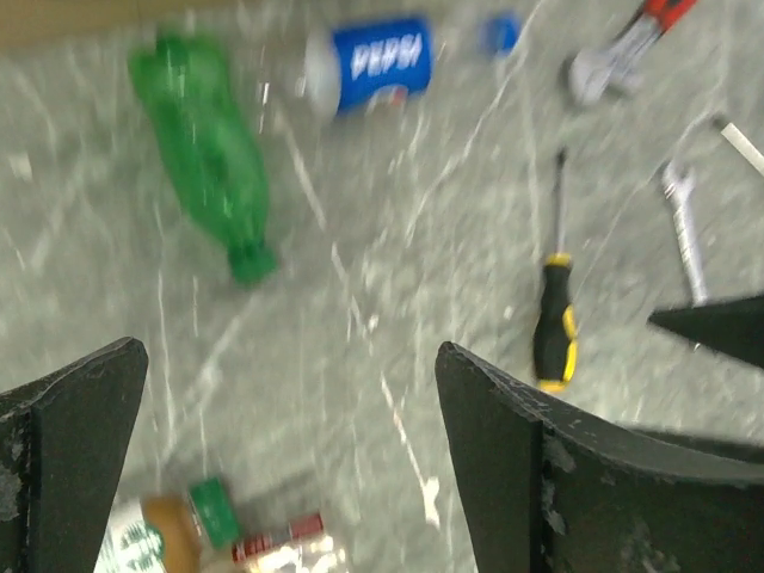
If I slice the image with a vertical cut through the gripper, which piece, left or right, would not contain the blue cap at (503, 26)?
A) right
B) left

B

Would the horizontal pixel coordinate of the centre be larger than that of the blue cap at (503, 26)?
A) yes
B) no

B

